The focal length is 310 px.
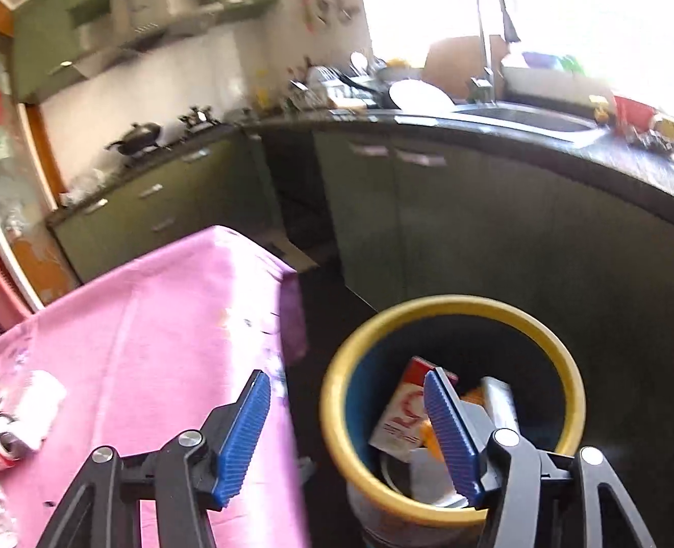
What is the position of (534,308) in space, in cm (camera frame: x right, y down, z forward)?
(37.3, 5.9, 50.8)

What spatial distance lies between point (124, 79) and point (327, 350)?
221.8 cm

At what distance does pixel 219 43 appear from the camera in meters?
1.73

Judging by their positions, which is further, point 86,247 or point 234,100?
point 234,100

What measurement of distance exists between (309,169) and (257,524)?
1.14m

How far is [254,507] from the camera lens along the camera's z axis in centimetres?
15.3

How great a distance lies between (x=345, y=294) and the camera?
4.566ft

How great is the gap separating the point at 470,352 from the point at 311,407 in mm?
753

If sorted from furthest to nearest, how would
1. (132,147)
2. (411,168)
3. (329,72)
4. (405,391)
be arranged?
1. (132,147)
2. (329,72)
3. (411,168)
4. (405,391)

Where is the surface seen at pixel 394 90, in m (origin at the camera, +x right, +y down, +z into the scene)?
(0.171, -0.562, 0.829)

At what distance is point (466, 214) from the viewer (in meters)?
0.58

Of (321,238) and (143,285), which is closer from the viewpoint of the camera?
(143,285)

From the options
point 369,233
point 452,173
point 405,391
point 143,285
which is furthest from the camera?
point 369,233

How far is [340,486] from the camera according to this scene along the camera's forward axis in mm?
717

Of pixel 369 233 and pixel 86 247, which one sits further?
pixel 86 247

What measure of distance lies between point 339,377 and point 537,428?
204 mm

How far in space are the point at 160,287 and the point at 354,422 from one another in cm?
30.2

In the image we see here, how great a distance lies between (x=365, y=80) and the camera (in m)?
1.27

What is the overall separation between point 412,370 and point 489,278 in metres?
0.37

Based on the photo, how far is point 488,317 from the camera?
305mm

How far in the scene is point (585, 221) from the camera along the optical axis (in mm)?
351

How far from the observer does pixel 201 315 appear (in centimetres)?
31.3

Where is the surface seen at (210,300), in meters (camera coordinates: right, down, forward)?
(-0.141, 0.028, 0.332)
